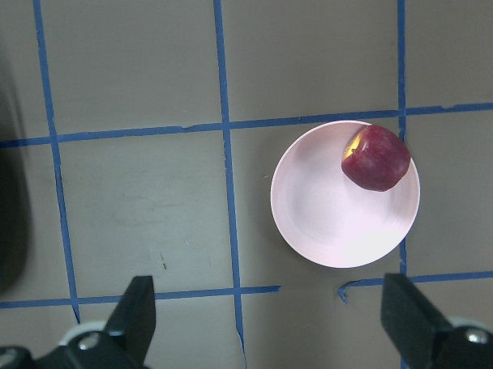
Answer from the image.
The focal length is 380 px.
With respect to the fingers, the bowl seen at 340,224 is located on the right.
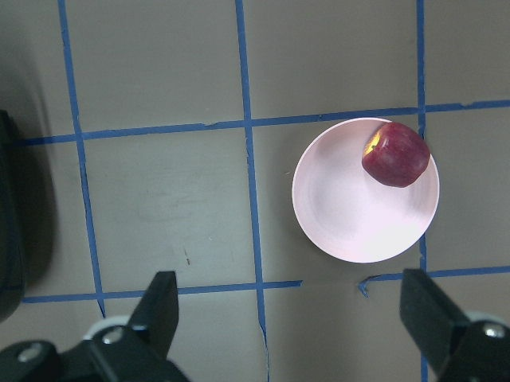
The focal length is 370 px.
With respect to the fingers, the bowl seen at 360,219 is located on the right.
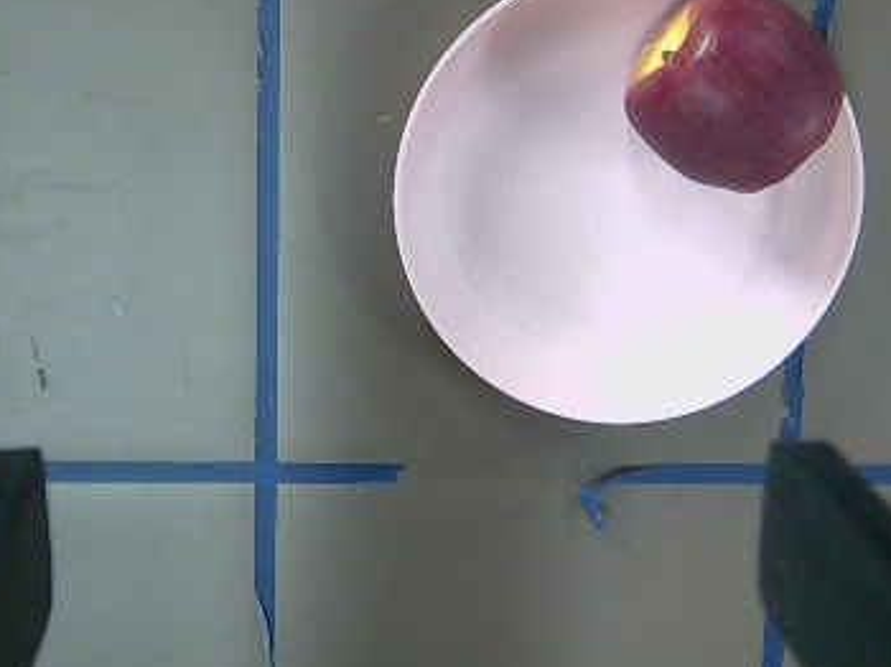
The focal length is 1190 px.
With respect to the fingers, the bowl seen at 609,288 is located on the right.
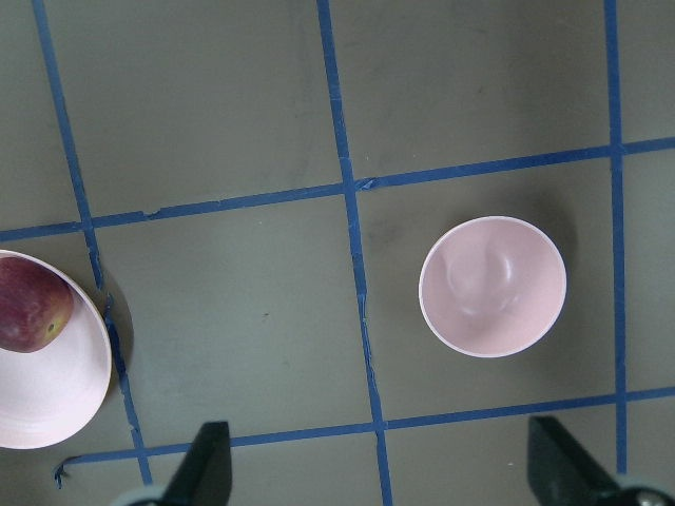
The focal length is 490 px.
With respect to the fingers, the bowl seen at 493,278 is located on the right.
